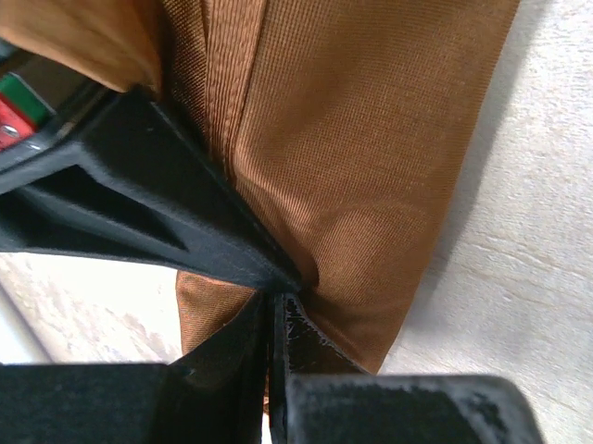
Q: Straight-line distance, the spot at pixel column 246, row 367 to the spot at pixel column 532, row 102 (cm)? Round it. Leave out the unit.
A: 8
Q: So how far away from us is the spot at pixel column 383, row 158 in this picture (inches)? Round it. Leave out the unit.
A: 4
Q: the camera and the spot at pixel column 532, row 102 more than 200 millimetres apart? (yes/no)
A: No
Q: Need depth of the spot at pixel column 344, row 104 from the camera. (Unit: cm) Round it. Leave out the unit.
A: 9
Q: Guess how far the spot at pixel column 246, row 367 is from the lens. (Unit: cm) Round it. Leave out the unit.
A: 8
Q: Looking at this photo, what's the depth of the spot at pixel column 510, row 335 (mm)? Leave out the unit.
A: 118
